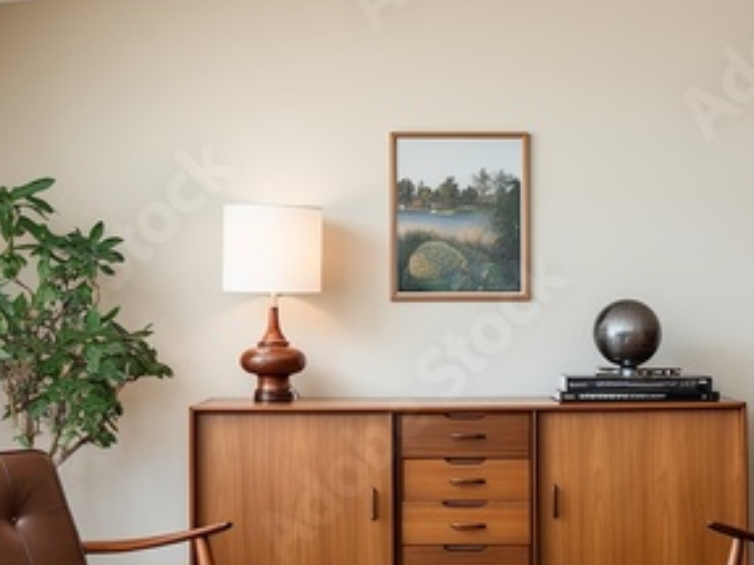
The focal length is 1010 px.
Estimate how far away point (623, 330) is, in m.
3.70
